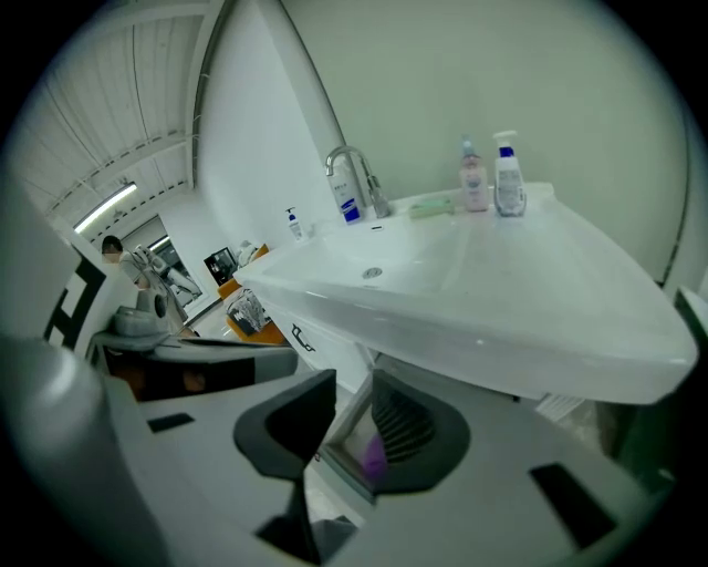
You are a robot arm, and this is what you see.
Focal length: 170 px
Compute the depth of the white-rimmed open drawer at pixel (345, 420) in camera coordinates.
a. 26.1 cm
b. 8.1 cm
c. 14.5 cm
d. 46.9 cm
a
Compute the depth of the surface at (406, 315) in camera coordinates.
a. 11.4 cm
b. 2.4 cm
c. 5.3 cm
a
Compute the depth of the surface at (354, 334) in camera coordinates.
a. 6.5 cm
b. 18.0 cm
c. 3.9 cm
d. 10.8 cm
b
